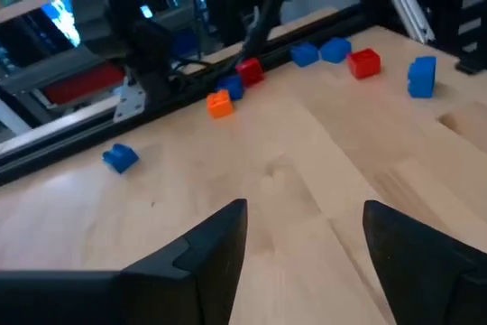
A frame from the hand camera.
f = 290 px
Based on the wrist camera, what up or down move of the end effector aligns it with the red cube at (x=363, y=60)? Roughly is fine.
Up 0.05m.
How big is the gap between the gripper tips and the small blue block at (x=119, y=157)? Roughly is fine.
0.33m.
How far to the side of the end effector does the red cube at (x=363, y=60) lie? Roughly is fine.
Right 0.09m.
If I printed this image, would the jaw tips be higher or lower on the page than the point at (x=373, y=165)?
Lower.
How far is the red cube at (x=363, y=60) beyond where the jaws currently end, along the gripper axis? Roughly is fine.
0.28m.
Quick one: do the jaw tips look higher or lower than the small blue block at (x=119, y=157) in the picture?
Lower.
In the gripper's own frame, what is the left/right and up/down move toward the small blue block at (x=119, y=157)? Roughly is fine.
Left 0.21m; down 0.06m.
